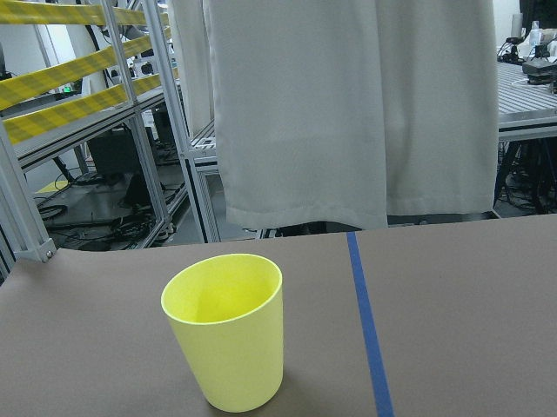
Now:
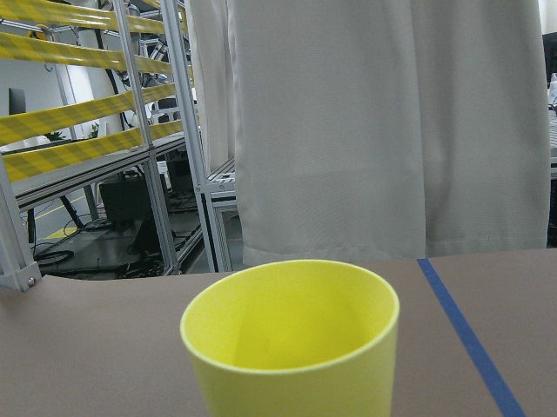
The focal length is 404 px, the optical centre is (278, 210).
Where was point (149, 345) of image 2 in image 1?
[145, 302]
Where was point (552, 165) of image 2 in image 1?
[500, 130]
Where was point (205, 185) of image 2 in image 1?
[188, 151]
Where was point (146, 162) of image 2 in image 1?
[132, 119]
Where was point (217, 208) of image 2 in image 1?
[200, 173]
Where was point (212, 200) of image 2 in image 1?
[196, 165]
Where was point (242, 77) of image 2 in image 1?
[218, 50]
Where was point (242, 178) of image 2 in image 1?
[222, 145]
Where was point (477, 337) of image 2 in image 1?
[371, 293]
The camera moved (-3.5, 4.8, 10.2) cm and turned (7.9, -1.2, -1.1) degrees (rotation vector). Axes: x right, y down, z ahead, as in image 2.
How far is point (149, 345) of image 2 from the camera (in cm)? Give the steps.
Same point in image 1: (145, 302)
Lens distortion: small
Corrected for the turn = (145, 302) rotated by (-7.9, 1.2, 1.1) degrees = (147, 359)
Parallax in y = 359 - 345 = 14 px
Pixels from centre = 359 - 210 = 149 px
Depth = (focal length · move down - pixels from centre · move ahead) / parallax = (404 · 4.8 - 149 · 10.2) / 14 = (1939.2 - 1519.8) / 14 = 419.4 / 14 = 30.0 cm
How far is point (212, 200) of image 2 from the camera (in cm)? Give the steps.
Same point in image 1: (196, 165)
Lens distortion: small
Corrected for the turn = (196, 165) rotated by (-7.9, 1.2, 1.1) degrees = (206, 219)
Parallax in y = 219 - 200 = 19 px
Pixels from centre = 219 - 210 = 9 px
Depth = (focal length · move down - pixels from centre · move ahead) / parallax = (404 · 4.8 - 9 · 10.2) / 19 = (1939.2 - 91.8) / 19 = 1847.4 / 19 = 97.2 cm
